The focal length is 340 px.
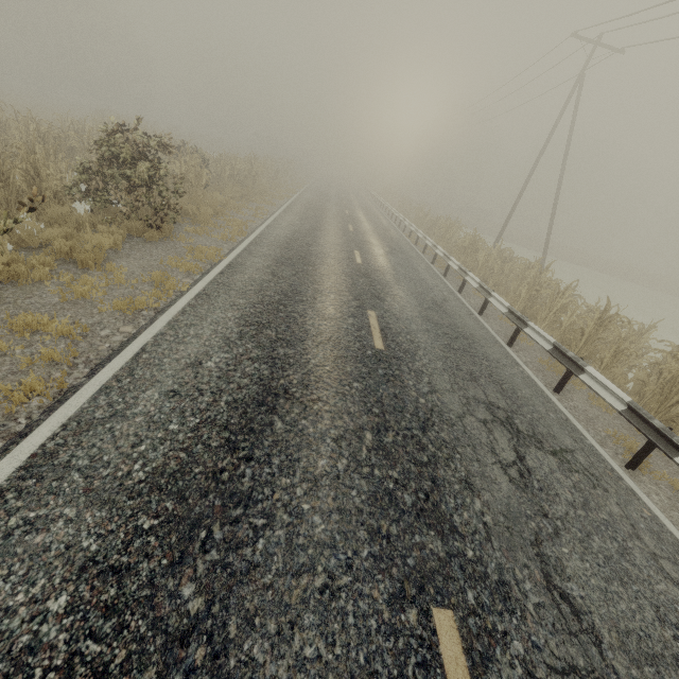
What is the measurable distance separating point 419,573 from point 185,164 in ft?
47.3

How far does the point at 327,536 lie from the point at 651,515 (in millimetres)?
4496

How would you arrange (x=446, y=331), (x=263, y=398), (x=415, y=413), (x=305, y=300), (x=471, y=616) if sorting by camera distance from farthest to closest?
(x=446, y=331) > (x=305, y=300) > (x=415, y=413) > (x=263, y=398) > (x=471, y=616)

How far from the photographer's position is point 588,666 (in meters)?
2.56

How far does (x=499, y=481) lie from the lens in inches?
160

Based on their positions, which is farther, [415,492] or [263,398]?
[263,398]

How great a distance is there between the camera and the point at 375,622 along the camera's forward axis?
2432mm

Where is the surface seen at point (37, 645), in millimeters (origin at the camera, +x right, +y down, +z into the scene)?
(-1724, 1749, 1939)

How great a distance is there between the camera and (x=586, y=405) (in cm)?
718

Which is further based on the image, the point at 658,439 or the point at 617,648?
the point at 658,439

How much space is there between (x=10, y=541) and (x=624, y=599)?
5.10m

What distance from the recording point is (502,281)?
1501 centimetres

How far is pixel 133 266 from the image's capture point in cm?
714

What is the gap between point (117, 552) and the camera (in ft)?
7.98

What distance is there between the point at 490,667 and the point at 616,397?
5113 mm

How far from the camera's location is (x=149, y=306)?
590cm

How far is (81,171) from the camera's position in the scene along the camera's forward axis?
826 centimetres

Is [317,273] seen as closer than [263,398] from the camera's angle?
No

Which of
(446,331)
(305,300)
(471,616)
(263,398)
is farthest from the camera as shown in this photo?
(446,331)
